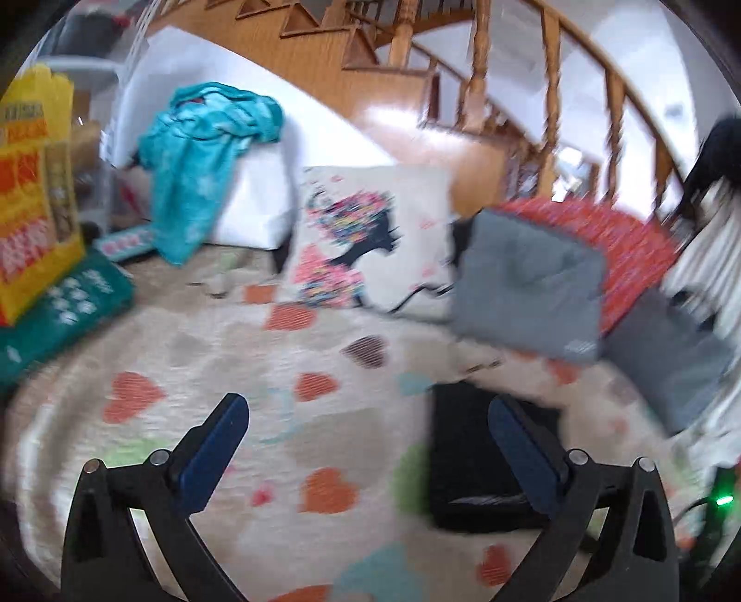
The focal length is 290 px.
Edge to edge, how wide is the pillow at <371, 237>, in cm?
About 33.8cm.
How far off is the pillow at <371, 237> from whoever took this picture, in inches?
About 21.7in.
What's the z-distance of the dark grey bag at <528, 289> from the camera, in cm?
About 53.6cm.
